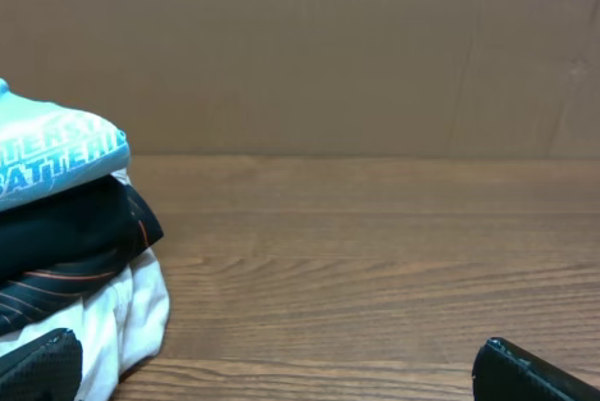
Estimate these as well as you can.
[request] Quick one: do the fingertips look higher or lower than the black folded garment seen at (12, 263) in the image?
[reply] lower
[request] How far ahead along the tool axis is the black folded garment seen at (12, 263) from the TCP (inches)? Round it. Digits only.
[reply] 5
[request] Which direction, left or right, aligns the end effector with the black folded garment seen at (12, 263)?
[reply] left
